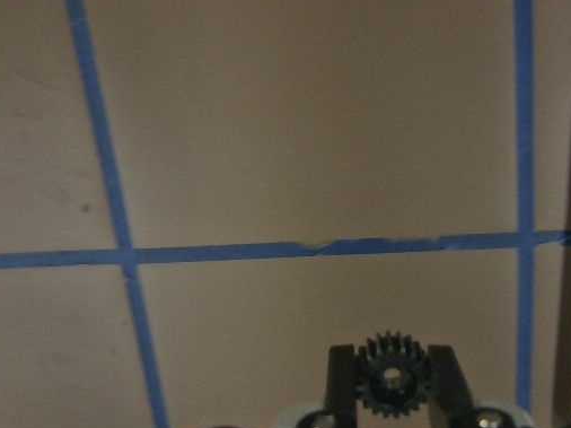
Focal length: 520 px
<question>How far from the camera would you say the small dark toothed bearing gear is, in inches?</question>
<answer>6 inches.</answer>
